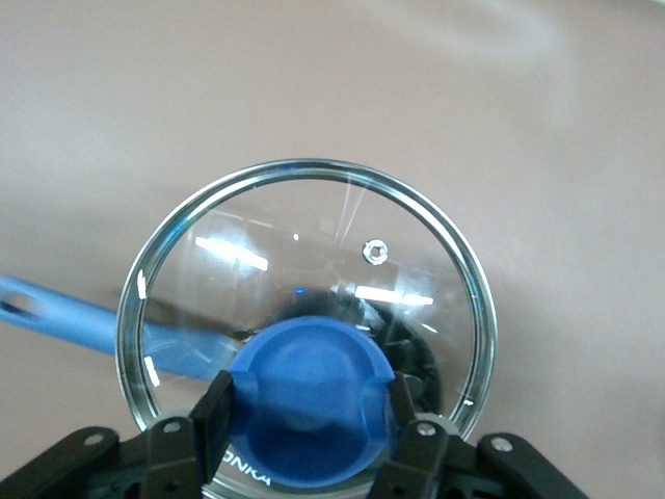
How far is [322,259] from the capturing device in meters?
0.205

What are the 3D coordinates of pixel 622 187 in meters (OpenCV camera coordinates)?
(0.300, -0.069, 0.417)

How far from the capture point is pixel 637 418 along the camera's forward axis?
1.409 feet

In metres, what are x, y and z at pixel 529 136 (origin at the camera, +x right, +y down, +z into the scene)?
(0.195, -0.118, 0.403)

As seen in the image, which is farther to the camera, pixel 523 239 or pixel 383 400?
pixel 523 239

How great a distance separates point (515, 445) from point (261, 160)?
12.68 inches

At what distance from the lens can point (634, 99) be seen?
415mm

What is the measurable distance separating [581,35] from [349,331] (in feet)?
1.437

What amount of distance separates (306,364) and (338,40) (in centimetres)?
33.8

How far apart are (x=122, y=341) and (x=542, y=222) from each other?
0.389 metres

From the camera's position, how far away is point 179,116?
363mm

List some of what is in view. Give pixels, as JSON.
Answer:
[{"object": "lid", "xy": [311, 312]}]

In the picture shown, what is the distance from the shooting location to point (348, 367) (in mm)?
138

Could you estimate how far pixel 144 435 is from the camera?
0.118m

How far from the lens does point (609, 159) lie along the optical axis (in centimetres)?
41.4

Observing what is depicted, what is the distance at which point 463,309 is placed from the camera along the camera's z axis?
0.192 metres

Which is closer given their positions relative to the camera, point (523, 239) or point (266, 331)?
point (266, 331)

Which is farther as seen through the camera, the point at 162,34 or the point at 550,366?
the point at 550,366
